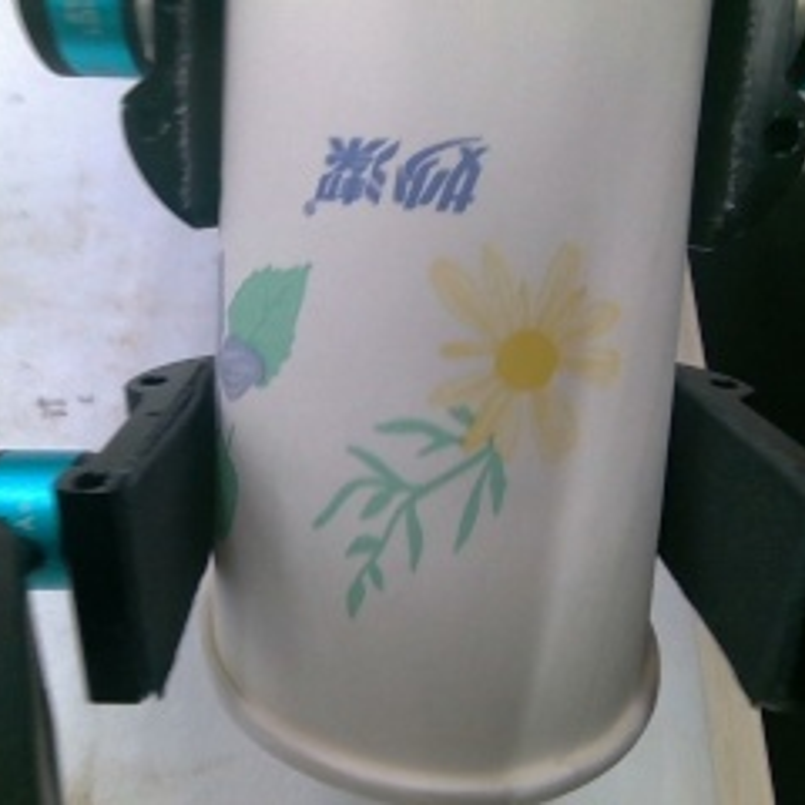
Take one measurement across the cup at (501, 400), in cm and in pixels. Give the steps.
Actual span ≈ 4.8 cm
Opposite edges: (219, 391), (669, 406)
Span in the image = √((669 - 219)² + (406 - 391)²) = 450 px
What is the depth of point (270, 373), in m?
0.075
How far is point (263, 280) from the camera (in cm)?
7.4
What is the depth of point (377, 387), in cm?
7.0
